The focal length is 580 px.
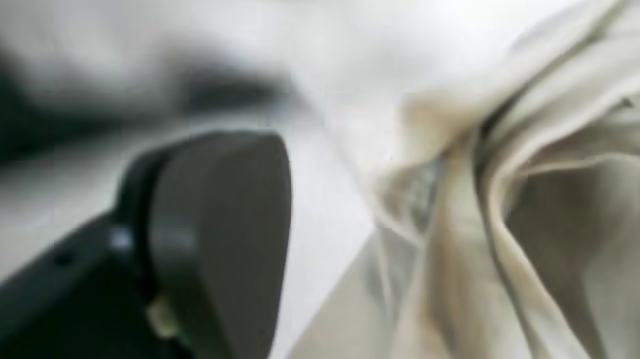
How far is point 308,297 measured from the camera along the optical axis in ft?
0.866

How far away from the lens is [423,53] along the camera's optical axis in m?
0.269

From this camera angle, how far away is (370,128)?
276 millimetres

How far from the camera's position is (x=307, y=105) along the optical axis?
0.983 feet

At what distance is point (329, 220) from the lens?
271 millimetres

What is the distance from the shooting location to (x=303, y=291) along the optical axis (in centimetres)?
26.6

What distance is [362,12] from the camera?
29.2cm

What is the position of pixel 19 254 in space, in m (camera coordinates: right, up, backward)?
(-0.167, -0.044, -0.382)

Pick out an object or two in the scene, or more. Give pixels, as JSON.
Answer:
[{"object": "bunched t-shirt", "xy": [524, 320]}]

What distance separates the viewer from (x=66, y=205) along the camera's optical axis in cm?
37.0
